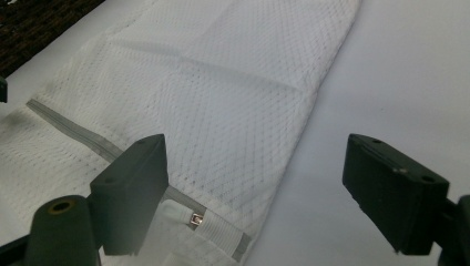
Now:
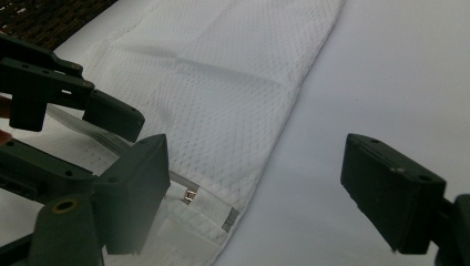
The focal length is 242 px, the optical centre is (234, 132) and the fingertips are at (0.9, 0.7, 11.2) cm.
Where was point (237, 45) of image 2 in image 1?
[246, 44]
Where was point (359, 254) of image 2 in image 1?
out of view
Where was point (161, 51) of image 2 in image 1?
[163, 48]
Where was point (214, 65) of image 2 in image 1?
[221, 66]
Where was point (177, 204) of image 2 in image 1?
[182, 229]
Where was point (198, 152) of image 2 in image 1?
[205, 166]
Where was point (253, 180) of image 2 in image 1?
[266, 200]
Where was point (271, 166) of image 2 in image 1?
[286, 184]
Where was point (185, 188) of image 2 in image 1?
[191, 211]
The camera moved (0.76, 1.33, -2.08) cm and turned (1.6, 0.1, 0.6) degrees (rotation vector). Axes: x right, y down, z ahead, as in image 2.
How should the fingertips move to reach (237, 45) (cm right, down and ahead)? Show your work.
Same point in image 1: (246, 44)
Lens distortion: small
Without the rotation = (246, 44) rotated by (-1.6, -0.1, -0.6) degrees = (245, 51)
Disparity in x = 245 − 237 = 8 px, too small to triangulate
Estimated depth ≈ 27.5 cm
Right of the camera = (x − centre x) × depth ÷ focal length = (237 − 234) × 27.5 ÷ 242 = 0.3 cm
Down from the camera = (y − centre y) × depth ÷ focal length = (45 − 132) × 27.5 ÷ 242 = -9.9 cm
Offset = (right, down, depth) − fingertips = (0.3, -9.9, 27.5) − (0.9, 0.7, 11.2) = (-0.6, -10.6, 16.3) cm
Between the fingers? no
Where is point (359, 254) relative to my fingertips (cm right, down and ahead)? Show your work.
Same point in image 1: out of view, so can't triangulate
Estimated depth ≈ 13.9 cm
Right of the camera ≈ 7.3 cm
Down from the camera ≈ 7.1 cm
Offset = (right, down, depth) − fingertips = (7.3, 7.1, 13.9) − (0.9, 0.7, 11.2) = (6.4, 6.4, 2.7) cm
Between the fingers? no
